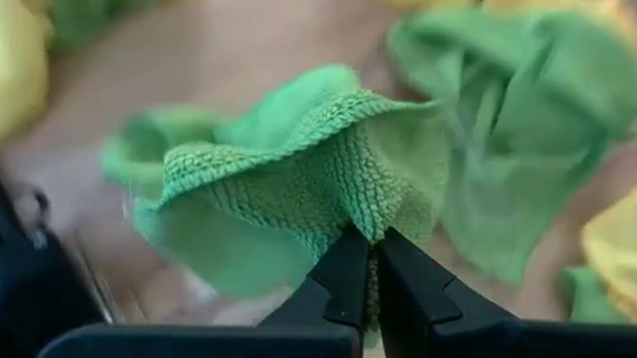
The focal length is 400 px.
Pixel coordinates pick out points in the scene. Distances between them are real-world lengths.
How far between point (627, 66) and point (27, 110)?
515 millimetres

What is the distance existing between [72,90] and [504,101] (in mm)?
370

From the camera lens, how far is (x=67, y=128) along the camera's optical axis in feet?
1.114

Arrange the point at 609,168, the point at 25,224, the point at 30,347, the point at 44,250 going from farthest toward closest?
the point at 609,168 > the point at 25,224 > the point at 44,250 > the point at 30,347

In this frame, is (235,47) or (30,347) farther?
(235,47)

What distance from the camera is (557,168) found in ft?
1.204

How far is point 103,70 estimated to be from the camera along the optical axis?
34.6cm

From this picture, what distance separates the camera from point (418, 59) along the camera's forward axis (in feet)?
1.186

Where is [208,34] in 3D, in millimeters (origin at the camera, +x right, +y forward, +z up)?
(-97, 360, 128)

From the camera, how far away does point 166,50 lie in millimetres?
354

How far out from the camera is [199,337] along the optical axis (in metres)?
0.035

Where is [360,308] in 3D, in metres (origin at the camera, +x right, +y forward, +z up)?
(0.007, 0.064, -0.021)

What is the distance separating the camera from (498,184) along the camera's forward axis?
0.364 metres

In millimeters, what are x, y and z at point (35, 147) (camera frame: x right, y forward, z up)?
(-231, 336, 26)

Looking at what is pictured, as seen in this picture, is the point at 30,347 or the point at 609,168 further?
the point at 609,168

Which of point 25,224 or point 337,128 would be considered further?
point 25,224

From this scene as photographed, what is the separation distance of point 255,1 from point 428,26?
0.519 feet

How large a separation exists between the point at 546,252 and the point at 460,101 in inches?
6.97

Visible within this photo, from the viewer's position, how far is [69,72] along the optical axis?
0.342 m

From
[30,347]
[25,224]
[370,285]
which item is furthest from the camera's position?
[25,224]

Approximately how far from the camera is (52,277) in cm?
30.4

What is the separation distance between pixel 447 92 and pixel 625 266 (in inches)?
9.03

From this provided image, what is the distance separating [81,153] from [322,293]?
33.8 centimetres
